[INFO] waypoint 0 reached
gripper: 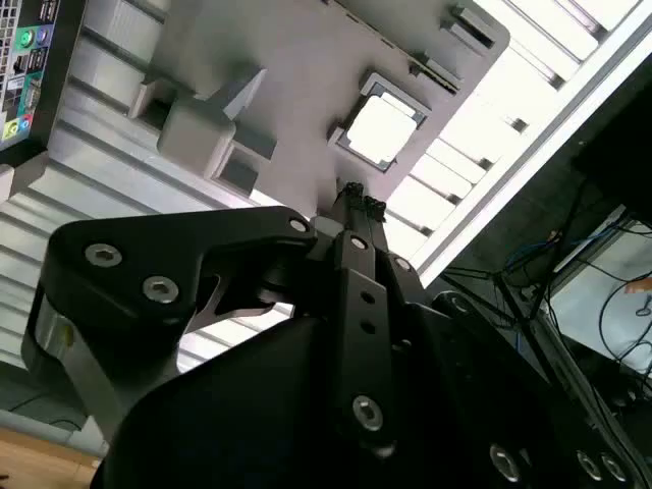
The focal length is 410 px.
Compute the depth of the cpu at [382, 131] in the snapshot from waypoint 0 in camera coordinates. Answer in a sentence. I'd estimate 31.0 cm.
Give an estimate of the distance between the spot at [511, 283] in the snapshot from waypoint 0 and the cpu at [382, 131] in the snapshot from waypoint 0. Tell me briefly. Roughly 129.0 cm.
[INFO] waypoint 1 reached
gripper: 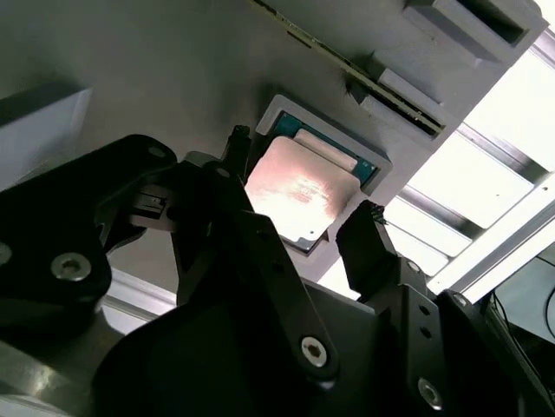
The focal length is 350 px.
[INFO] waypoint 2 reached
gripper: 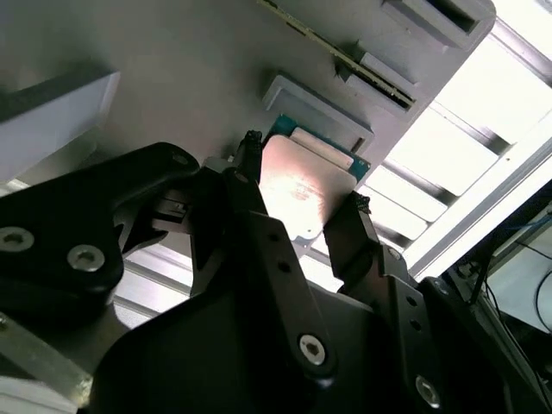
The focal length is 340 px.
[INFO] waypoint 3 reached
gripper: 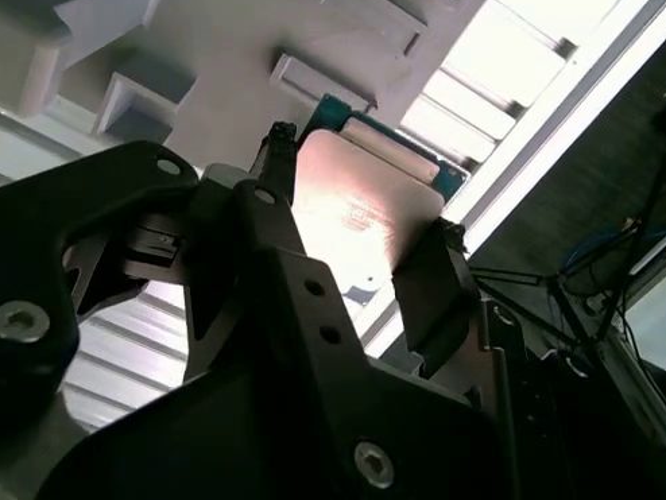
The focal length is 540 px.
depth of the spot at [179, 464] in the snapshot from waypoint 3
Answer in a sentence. I'd estimate 6.1 cm.
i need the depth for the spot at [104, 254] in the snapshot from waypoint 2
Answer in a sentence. The depth is 6.7 cm.
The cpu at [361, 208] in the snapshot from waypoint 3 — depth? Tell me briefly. 14.8 cm from the camera.
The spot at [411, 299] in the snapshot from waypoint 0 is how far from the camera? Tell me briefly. Estimated at 11.4 cm.
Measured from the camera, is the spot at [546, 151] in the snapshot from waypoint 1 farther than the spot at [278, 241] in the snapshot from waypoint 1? yes
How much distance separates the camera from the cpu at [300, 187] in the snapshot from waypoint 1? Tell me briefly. Somewhere near 14.8 cm.
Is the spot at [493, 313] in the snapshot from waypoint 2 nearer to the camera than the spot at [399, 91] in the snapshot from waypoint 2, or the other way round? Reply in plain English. The spot at [399, 91] in the snapshot from waypoint 2, by the look of it.
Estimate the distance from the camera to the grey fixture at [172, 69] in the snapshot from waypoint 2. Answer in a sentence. Its depth is about 16.8 cm.
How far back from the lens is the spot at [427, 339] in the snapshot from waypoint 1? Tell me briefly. 8.1 cm or so.
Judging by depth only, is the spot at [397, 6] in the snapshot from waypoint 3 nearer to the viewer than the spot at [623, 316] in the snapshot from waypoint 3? yes
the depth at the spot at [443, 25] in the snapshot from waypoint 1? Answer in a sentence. It's roughly 11.7 cm from the lens.
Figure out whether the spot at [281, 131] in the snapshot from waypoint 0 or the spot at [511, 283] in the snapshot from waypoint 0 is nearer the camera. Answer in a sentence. It looks like the spot at [281, 131] in the snapshot from waypoint 0 is nearer.
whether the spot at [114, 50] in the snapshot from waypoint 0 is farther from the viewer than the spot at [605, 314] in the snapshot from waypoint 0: no
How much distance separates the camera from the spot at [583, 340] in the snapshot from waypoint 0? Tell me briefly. Around 143.3 cm.
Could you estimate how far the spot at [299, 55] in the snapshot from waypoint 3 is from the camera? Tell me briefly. 27.9 cm.
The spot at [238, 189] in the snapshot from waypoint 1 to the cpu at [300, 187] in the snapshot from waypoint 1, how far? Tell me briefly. About 5.0 cm, straight-line.
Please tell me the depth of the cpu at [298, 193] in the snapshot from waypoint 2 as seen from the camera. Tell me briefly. Estimated at 14.7 cm.
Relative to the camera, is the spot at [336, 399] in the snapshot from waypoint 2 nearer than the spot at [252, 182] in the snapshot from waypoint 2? yes
